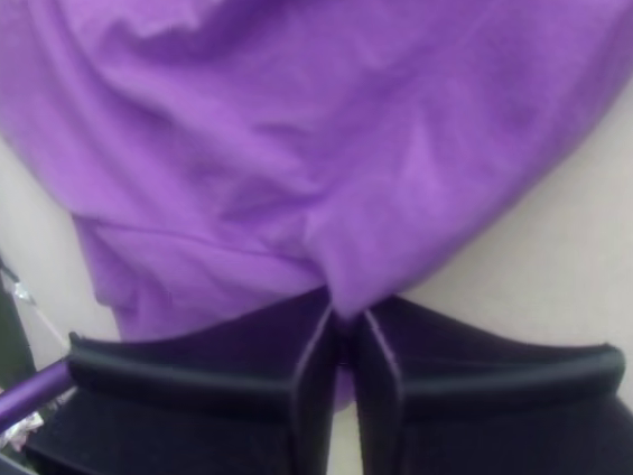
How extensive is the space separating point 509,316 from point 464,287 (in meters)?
0.018

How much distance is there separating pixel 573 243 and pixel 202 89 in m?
0.133

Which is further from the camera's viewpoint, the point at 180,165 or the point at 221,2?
the point at 180,165

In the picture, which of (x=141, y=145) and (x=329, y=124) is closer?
(x=329, y=124)

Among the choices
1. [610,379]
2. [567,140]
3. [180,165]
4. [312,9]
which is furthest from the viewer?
[180,165]

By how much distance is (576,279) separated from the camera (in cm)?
9.5

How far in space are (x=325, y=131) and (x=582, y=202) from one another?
79 mm

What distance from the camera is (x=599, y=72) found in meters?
0.069

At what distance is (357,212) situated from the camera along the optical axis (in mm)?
111

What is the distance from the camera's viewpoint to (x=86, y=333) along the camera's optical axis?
28.1 cm

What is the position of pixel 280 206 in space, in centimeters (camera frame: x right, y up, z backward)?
(-1.2, 1.0, -12.7)

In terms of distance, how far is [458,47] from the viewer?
0.295 feet

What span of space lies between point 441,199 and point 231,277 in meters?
0.076

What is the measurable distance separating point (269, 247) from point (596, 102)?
110 mm

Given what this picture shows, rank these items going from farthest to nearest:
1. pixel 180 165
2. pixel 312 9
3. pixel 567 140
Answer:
pixel 180 165, pixel 312 9, pixel 567 140

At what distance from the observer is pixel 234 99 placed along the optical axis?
0.124 metres

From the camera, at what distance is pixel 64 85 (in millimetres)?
158

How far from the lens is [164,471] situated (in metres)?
0.033

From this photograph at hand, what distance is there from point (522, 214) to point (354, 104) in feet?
0.191

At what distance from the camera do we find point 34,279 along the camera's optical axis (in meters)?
0.326

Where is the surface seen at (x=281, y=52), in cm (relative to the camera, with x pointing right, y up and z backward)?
(-1.2, 5.9, -11.3)

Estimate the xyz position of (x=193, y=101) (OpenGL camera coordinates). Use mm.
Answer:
(-46, 48, -129)
